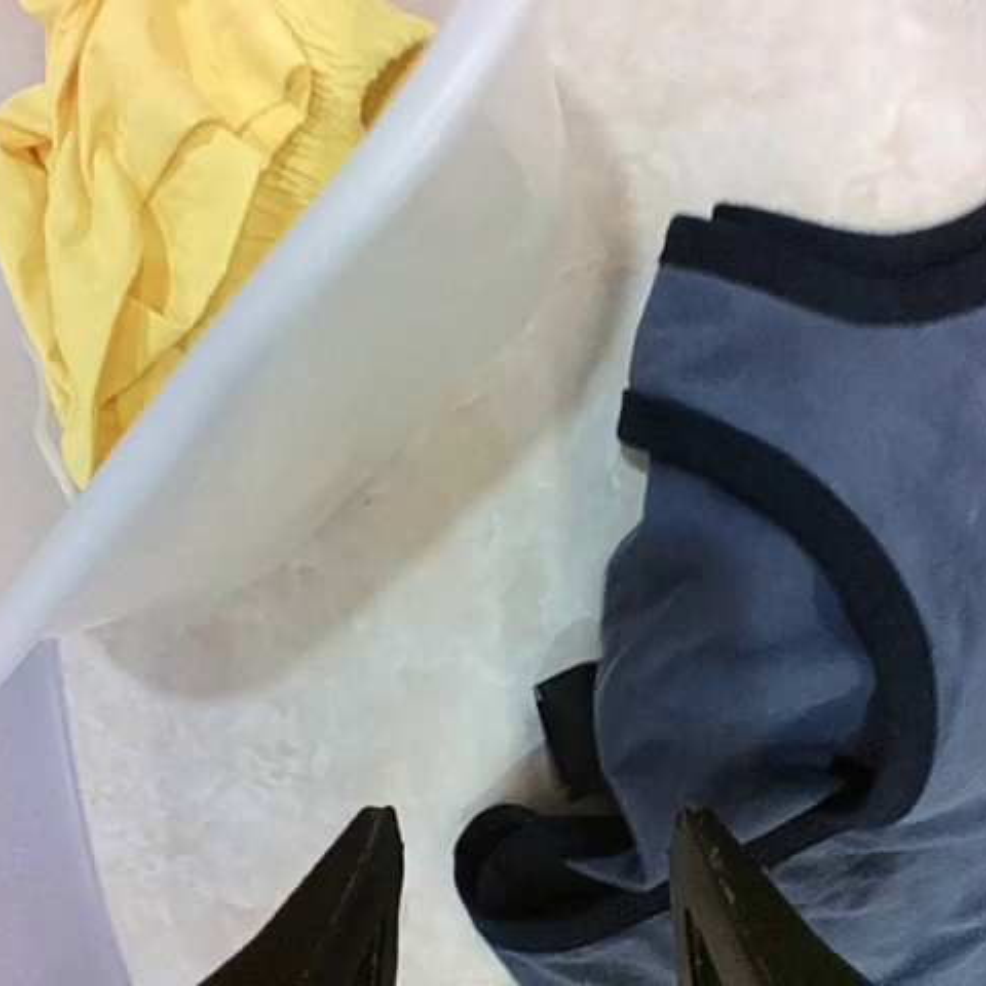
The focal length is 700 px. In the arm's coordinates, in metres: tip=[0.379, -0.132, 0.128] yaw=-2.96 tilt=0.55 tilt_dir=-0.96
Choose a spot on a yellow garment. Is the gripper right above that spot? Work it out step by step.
Yellow garment: pixel (190, 165)
Where the gripper would land: (624, 690)
Error right in the picture ~ -0.107 m
Error up in the picture ~ 0.145 m
Picture right, in the arm's axes = (cos(yaw), sin(yaw)) = (cos(-2.96), sin(-2.96)) = (-0.984, -0.181)
Picture up, in the arm's axes = (-sin(yaw), cos(yaw)) = (0.181, -0.984)
Move = error right * picture right + error up * picture up = -0.107 * (-0.984, -0.181) + 0.145 * (0.181, -0.984) = (0.132, -0.123) m
Target = tip + move = (0.379, -0.132) + (0.132, -0.123) = (0.511, -0.255) m
Length of the move = sqrt(0.132**2 + (-0.123)**2) = 0.180 m
Lined up (within 0.02 m)? 0.180 >= 0.02, so no
